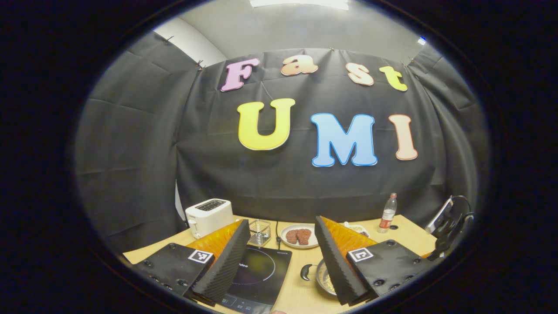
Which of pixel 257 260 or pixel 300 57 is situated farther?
pixel 300 57

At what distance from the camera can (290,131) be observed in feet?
2.53

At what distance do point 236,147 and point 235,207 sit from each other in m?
0.44

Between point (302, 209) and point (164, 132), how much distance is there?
3.617 feet

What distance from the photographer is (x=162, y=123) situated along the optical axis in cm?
71.7

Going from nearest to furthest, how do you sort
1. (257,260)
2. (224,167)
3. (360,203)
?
(257,260) < (360,203) < (224,167)

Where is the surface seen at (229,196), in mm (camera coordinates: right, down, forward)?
(-314, 270, 825)

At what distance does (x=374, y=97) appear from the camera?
68.5 cm

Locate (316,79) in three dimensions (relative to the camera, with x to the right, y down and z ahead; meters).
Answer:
(0.255, -0.608, 0.776)

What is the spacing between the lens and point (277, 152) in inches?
30.69

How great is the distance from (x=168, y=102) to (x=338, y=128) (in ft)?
4.08

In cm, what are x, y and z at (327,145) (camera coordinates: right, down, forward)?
(26.8, -8.4, 73.4)

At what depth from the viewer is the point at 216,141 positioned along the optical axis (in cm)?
84.6

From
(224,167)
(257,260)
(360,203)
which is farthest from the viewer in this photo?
(224,167)

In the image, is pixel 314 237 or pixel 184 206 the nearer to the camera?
pixel 314 237

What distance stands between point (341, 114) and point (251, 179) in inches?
27.42

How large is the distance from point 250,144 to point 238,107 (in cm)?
31.5

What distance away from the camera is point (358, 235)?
0.09 meters

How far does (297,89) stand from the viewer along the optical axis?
0.79 meters

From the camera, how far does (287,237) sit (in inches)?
22.22

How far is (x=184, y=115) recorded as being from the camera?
920mm

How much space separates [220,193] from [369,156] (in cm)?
95.8

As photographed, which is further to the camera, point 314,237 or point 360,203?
point 360,203
